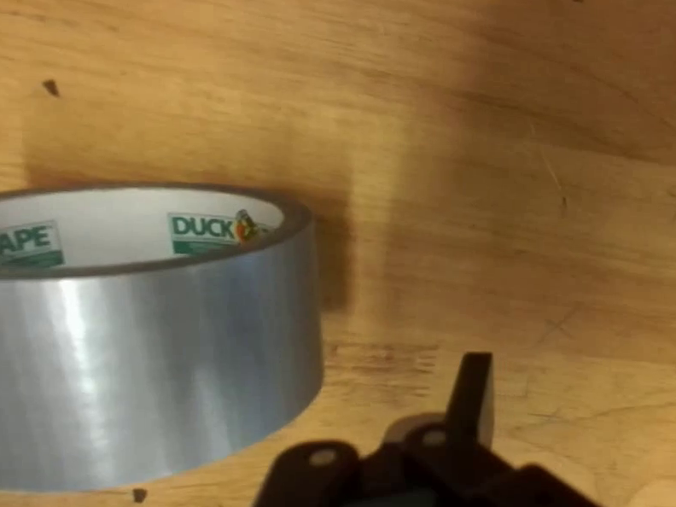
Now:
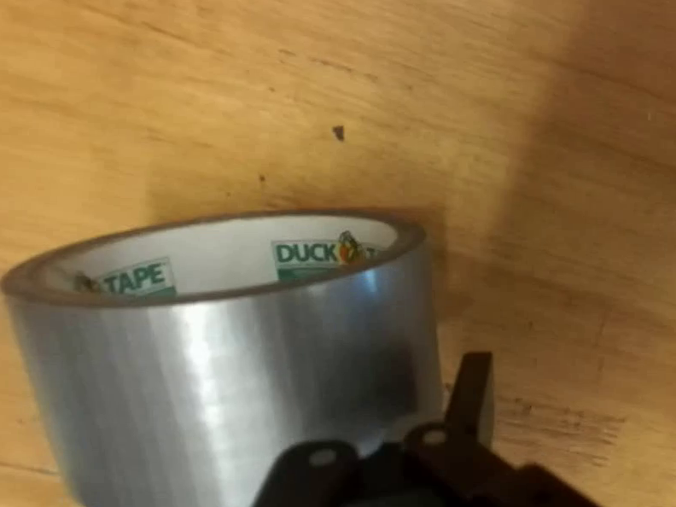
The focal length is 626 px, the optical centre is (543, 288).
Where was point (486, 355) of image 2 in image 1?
on the gripper
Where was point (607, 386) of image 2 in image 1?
[409, 314]
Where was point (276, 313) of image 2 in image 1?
moved
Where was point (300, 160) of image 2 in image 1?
[17, 122]
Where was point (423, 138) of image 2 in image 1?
[144, 82]
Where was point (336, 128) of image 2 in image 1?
[47, 82]
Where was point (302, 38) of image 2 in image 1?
out of view
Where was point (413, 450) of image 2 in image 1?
on the gripper
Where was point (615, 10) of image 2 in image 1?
out of view
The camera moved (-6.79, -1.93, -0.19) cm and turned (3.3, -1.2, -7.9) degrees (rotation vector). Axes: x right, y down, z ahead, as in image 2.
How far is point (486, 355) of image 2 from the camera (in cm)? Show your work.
In image 1: it moves with the camera, so can't triangulate
Depth by eye ≈ 15.3 cm
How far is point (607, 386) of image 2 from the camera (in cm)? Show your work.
In image 1: (409, 314)
Lens distortion: small
Without the rotation = (409, 314) rotated by (-3.3, 1.2, 7.9) degrees = (417, 332)
Parallax in x = 417 - 607 = -190 px
Pixels from centre = 417 - 543 = -126 px
Depth = (focal length * move right - pixels from centre * move ahead) / parallax = (626 * (-6.79) - (-126) * (-0.19)) / (-190) = (-4250.54 - 23.94) / (-190) = -4274.48 / (-190) = 22.5 cm
